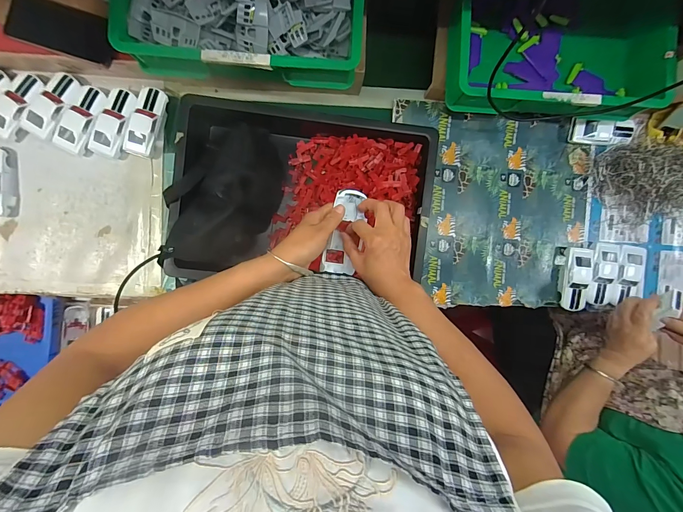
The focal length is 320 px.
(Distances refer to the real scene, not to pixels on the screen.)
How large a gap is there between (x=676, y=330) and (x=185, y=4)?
1003 millimetres

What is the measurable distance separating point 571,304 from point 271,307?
2.223 feet

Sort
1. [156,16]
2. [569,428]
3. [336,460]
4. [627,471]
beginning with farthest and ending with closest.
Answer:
1. [569,428]
2. [627,471]
3. [156,16]
4. [336,460]

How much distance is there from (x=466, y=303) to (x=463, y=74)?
16.99 inches

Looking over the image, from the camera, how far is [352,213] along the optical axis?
48.4 cm

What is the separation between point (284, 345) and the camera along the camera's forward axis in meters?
0.21

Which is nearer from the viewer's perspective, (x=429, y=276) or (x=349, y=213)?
(x=349, y=213)

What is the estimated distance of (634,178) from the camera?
2.071 ft

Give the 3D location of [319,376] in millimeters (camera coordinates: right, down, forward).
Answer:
(-14, 77, 206)

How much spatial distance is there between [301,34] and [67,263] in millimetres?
619

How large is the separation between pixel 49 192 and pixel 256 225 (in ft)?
1.41

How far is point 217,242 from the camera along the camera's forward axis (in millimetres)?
570

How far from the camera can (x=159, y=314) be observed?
349 mm

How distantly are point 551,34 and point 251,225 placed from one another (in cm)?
64.7

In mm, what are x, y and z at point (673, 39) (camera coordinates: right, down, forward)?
(536, -349, 518)

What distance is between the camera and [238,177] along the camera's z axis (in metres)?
0.55

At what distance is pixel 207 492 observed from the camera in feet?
0.48

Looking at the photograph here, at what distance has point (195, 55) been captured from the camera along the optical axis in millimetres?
498

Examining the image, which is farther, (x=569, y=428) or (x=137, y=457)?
(x=569, y=428)

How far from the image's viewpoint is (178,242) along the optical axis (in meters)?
0.55

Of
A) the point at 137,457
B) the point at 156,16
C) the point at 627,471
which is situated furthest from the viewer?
the point at 627,471

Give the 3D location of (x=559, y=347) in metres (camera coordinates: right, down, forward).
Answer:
(0.555, 0.232, 0.818)

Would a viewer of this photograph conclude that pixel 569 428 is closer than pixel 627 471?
No
